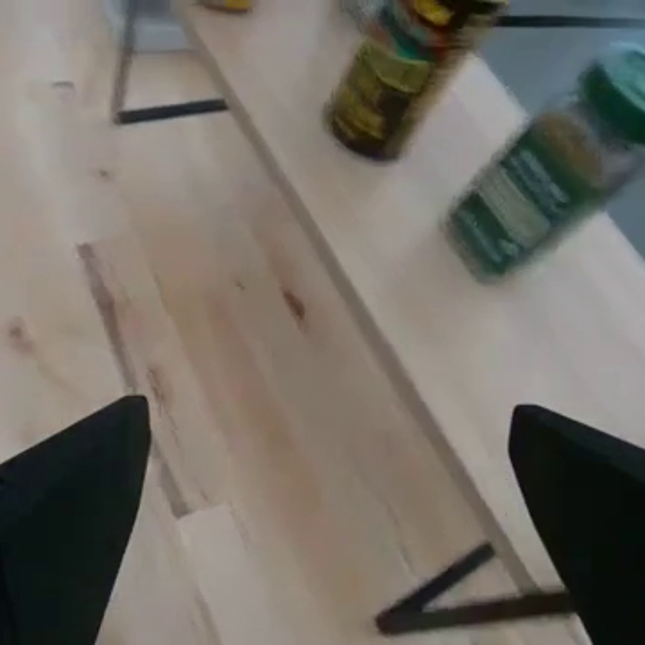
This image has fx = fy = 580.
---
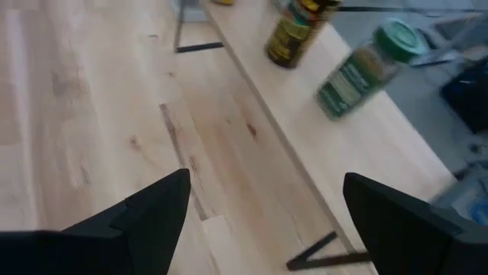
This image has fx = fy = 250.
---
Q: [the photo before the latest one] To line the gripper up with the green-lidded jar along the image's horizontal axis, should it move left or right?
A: right
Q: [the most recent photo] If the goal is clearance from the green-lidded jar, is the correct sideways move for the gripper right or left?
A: left
